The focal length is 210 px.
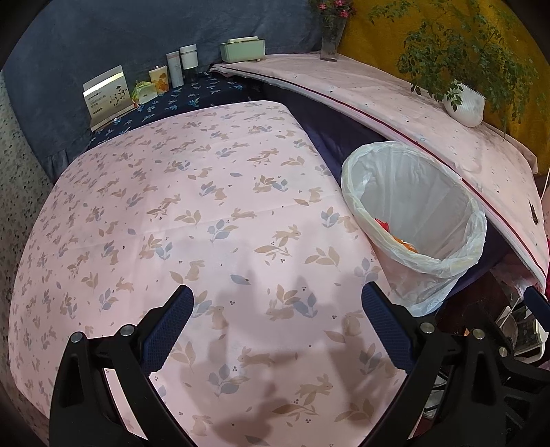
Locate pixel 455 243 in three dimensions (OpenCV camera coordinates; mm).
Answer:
(297, 33, 255)

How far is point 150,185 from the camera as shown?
0.932 ft

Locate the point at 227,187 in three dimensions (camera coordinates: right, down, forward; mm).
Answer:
(-65, -48, 273)

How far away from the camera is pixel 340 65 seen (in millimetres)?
750

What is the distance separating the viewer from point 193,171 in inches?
11.71

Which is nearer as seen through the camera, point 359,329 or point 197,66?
point 359,329

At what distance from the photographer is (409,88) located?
1.931ft

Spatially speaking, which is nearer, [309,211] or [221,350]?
[221,350]

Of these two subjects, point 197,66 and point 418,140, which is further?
point 197,66

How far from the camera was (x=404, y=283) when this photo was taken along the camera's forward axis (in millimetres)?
217

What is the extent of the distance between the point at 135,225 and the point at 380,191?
1.419ft

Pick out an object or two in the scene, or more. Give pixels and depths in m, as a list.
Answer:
- table [192, 213]: 0.247 m

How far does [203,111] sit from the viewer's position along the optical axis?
447 millimetres

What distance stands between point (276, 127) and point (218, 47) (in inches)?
33.09

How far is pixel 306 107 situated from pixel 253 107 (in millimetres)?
315

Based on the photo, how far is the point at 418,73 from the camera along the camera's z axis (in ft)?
1.384

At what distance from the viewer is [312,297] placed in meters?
0.183

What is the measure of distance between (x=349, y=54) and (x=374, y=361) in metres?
1.372
